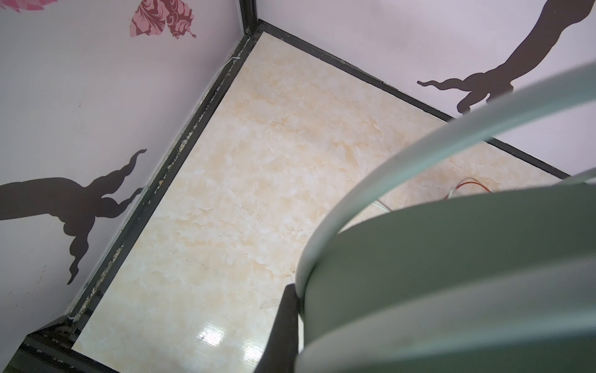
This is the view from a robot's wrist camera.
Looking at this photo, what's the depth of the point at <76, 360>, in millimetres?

The depth is 337 mm.

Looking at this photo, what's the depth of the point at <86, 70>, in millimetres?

The depth is 269 mm.

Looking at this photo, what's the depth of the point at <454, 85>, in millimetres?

The depth is 504 mm.

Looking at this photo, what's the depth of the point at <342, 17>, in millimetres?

The depth is 472 mm.

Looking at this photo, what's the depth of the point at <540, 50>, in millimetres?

The depth is 386 mm.

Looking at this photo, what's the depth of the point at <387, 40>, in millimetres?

The depth is 476 mm.

